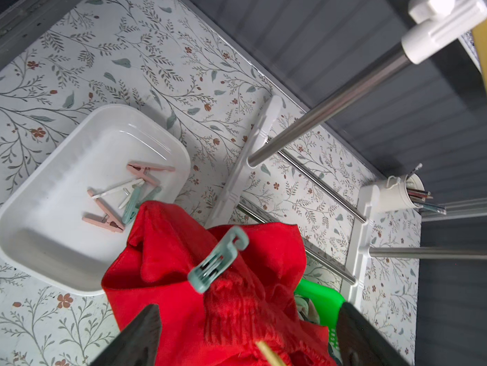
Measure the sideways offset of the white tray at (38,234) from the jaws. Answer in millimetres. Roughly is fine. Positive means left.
+293
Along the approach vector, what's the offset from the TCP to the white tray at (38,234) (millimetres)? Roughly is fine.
198
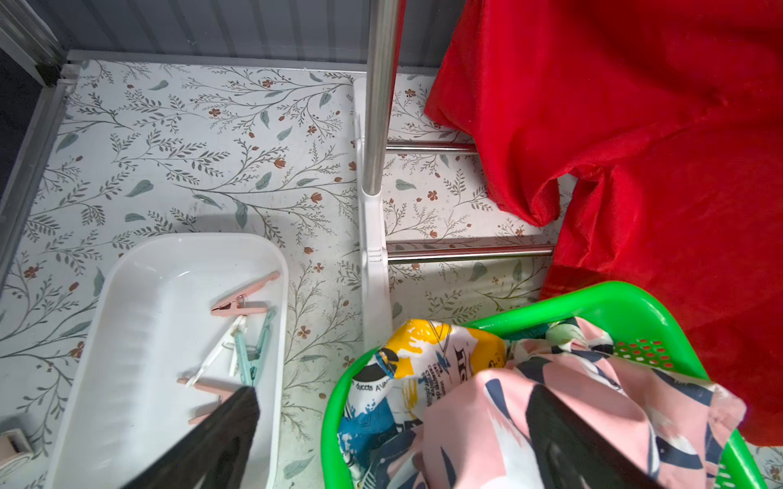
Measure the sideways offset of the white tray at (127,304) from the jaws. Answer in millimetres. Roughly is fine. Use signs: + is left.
+258
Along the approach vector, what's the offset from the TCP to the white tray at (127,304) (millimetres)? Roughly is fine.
152
